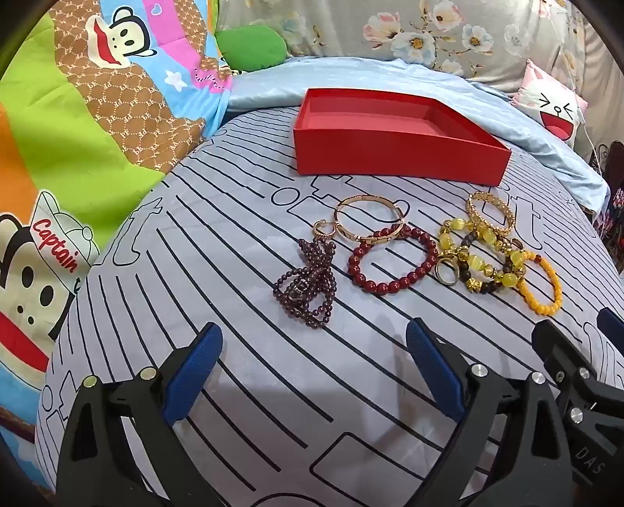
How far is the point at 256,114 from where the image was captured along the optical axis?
15.77 inches

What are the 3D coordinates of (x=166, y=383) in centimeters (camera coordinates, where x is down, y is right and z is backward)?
(4.5, -5.1, -6.3)

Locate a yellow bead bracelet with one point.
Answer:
[542, 288]

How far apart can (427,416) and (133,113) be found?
499mm

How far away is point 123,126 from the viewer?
0.820 ft

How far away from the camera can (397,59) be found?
812 mm

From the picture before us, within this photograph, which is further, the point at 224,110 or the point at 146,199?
the point at 224,110

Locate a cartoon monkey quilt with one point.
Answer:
(78, 137)

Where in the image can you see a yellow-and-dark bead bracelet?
(480,253)

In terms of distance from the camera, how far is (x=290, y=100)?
1.299ft

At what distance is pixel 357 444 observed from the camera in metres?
0.09

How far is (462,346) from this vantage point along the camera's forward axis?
115 millimetres

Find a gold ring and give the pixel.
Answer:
(445,274)

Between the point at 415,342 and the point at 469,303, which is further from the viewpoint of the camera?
the point at 469,303

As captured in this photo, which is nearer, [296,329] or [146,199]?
[296,329]

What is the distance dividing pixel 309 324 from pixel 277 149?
22.9 centimetres

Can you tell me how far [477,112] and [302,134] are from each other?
474 mm

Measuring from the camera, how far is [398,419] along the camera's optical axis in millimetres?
93

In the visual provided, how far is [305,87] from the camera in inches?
15.57

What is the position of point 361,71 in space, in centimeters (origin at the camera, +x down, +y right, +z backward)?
(-61.7, 16.6, -62.7)

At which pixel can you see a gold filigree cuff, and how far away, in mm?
(489, 211), 191 mm

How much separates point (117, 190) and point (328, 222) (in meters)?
0.28

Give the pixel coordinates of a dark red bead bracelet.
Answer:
[393, 259]
